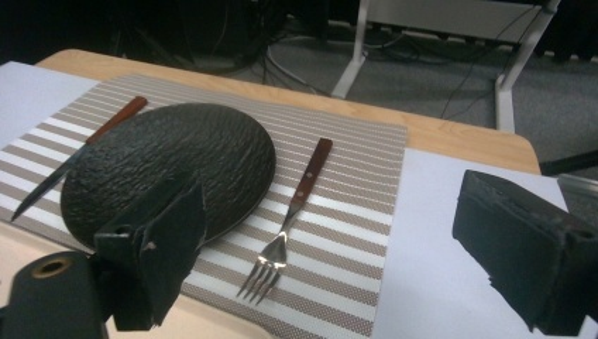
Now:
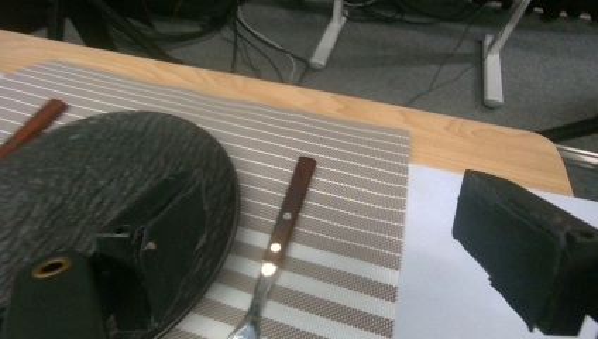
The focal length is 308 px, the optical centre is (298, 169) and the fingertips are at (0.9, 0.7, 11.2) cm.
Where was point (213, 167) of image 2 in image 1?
[256, 140]
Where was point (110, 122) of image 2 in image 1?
[182, 110]
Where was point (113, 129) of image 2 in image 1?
[183, 115]
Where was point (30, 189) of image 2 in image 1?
[117, 157]
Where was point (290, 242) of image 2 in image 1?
[311, 193]
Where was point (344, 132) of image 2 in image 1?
[355, 125]
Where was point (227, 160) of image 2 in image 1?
[267, 135]
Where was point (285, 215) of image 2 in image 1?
[308, 174]
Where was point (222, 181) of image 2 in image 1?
[262, 149]
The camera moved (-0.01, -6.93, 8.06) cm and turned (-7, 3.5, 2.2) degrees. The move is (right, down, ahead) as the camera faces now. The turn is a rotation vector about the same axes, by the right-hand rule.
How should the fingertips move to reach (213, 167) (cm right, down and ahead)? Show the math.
Same point in image 1: (256, 140)
Lens distortion: small
Corrected for the turn = (256, 140) rotated by (7, -3.5, -2.2) degrees = (234, 103)
Parallax in y = 103 − 167 = -64 px
Pixels from centre = 103 − 169 = -66 px
Depth = (focal length × move down − pixels from centre × move ahead) ÷ parallax = (308 × (-6.93) − (-66) × 8.06) ÷ (-64) = (-2134.44 − (-531.96)) ÷ (-64) = -1602.48 ÷ (-64) = 25.0 cm
Right of the camera = (x − centre x) × depth ÷ focal length = (213 − 298) × 25.0 ÷ 308 = -6.9 cm
Down from the camera = (y − centre y) × depth ÷ focal length = (167 − 169) × 25.0 ÷ 308 = -0.2 cm
Offset = (right, down, depth) − fingertips = (-6.9, -0.2, 25.0) − (0.9, 0.7, 11.2) = (-7.8, -0.9, 13.8) cm
Between the fingers? no
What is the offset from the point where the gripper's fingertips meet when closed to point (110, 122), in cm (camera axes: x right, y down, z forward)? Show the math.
Same point in image 1: (182, 110)
Lens distortion: small
Corrected for the turn = (182, 110) rotated by (7, -3.5, -2.2) degrees = (153, 73)
Parallax in y = 73 − 122 = -49 px
Pixels from centre = 73 − 169 = -96 px
Depth = (focal length × move down − pixels from centre × move ahead) ÷ parallax = (308 × (-6.93) − (-96) × 8.06) ÷ (-49) = (-2134.44 − (-773.76)) ÷ (-49) = -1360.68 ÷ (-49) = 27.8 cm
Right of the camera = (x − centre x) × depth ÷ focal length = (110 − 298) × 27.8 ÷ 308 = -17.0 cm
Down from the camera = (y − centre y) × depth ÷ focal length = (122 − 169) × 27.8 ÷ 308 = -4.2 cm
Offset = (right, down, depth) − fingertips = (-17.0, -4.2, 27.8) − (0.9, 0.7, 11.2) = (-17.9, -4.9, 16.6) cm
Between the fingers? no
